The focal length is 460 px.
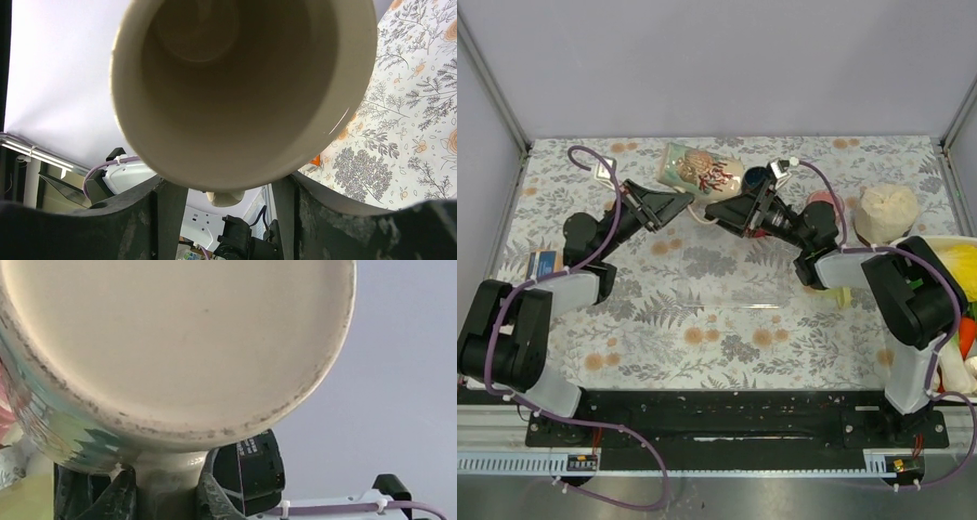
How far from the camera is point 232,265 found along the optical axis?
9.6 cm

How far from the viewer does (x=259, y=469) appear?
1.118 ft

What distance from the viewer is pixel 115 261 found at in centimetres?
8.9

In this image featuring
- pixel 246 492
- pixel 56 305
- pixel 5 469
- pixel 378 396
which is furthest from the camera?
pixel 378 396

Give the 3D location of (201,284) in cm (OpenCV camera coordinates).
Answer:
(-0.6, -2.1, 9.4)

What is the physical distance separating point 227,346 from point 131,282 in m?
0.023

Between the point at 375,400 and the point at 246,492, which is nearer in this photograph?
the point at 246,492

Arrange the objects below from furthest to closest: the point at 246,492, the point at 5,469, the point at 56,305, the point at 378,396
the point at 378,396 → the point at 5,469 → the point at 246,492 → the point at 56,305

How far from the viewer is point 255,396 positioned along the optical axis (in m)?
0.093

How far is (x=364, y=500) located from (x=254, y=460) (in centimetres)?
18.0

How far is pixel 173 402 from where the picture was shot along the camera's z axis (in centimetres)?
8.9

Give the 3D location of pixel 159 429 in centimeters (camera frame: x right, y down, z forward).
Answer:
(-1.3, 0.8, 8.7)

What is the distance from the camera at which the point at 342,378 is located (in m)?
0.848

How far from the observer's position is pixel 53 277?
85mm

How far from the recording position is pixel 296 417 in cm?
85.5

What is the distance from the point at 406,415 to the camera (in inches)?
33.89

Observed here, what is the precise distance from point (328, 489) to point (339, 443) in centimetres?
9.0

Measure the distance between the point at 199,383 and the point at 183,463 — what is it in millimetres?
35

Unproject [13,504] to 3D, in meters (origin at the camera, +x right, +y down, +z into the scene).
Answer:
(-0.209, 0.110, 0.418)

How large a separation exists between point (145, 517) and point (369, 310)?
30.47 inches

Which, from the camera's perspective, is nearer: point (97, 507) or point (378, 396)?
point (97, 507)

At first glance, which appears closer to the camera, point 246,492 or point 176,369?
point 176,369
